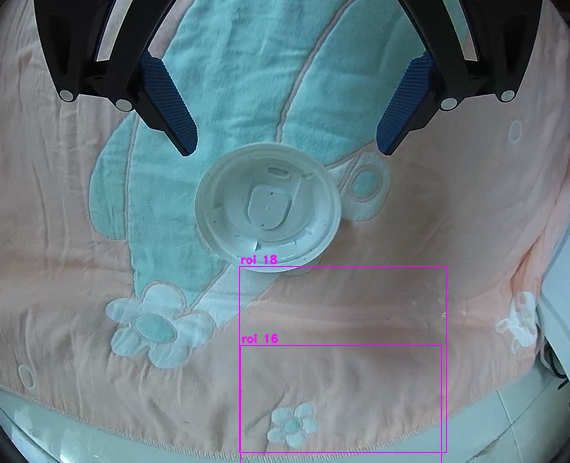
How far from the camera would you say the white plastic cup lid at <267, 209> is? 16.7 centimeters
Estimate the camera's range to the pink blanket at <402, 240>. 18.8 centimeters
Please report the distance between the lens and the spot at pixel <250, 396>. 14.0 centimeters
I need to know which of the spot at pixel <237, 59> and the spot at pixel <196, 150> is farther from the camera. the spot at pixel <196, 150>
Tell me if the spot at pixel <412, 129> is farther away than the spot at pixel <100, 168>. no
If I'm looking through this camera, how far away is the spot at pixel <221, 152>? 14.4 centimeters
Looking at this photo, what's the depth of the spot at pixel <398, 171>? 15.5 centimeters
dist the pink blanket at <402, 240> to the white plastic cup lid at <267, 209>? 11.9 centimeters
